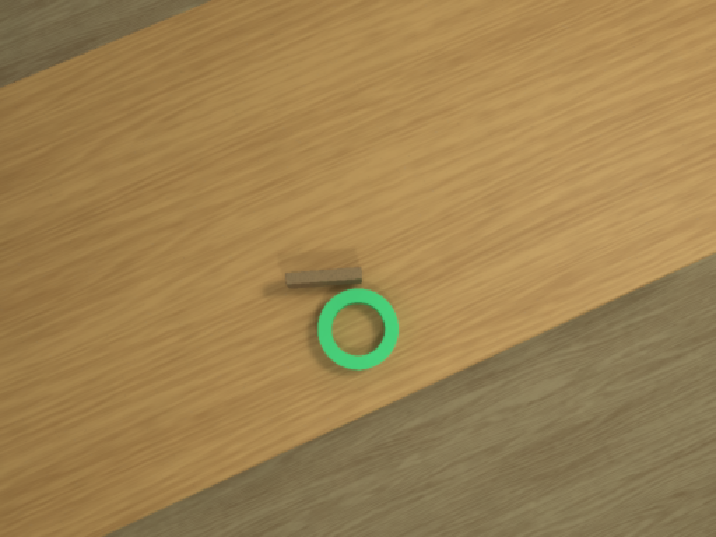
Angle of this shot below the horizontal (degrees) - 81°
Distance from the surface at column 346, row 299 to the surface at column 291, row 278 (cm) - 8.4 cm
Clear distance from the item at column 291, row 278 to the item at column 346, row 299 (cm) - 1.0 cm
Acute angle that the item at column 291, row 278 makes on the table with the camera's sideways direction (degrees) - 4°
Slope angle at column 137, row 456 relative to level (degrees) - 0°
